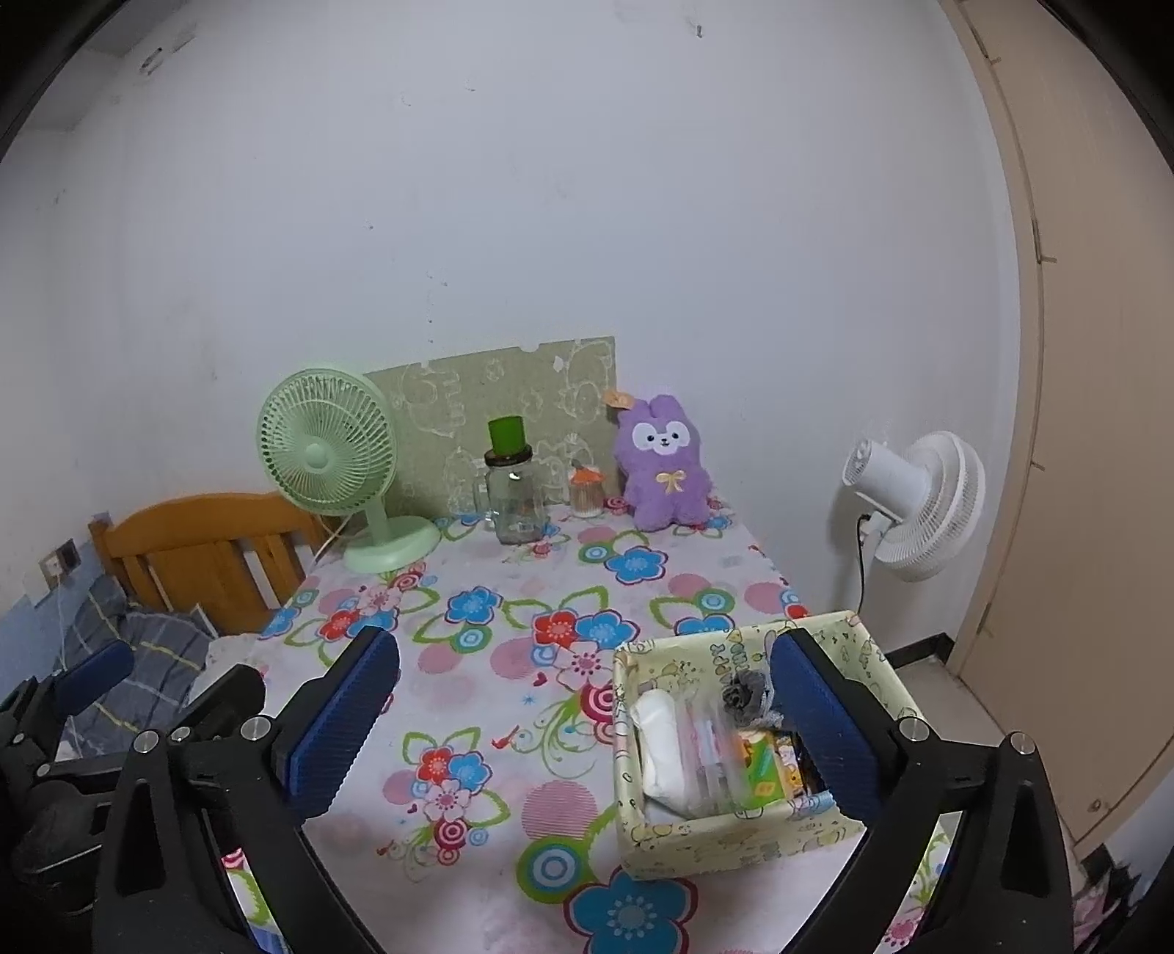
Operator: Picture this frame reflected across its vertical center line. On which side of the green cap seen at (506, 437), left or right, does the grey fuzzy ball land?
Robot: left
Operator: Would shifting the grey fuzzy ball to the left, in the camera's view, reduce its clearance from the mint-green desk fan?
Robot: yes
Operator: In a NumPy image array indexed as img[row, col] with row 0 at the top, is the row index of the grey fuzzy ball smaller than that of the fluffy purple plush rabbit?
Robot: no
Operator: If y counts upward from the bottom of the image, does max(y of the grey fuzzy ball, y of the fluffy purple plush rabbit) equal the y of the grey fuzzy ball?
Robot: no
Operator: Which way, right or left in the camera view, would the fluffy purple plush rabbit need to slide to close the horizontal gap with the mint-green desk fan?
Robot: left
